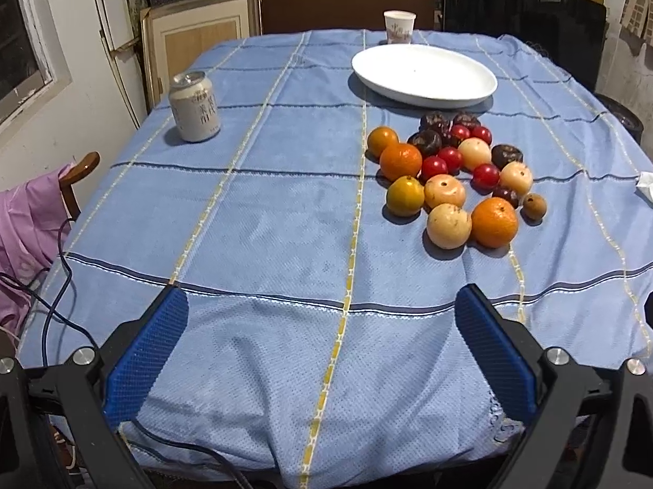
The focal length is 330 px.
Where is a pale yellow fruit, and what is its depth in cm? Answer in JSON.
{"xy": [450, 224], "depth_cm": 25.9}
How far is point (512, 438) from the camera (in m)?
0.145
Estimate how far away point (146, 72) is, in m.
1.438
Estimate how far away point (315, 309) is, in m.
0.241
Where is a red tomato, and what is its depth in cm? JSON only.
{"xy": [450, 156], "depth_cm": 34.4}
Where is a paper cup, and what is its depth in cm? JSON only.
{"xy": [397, 22], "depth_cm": 62.6}
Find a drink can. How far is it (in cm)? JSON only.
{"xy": [191, 88], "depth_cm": 38.7}
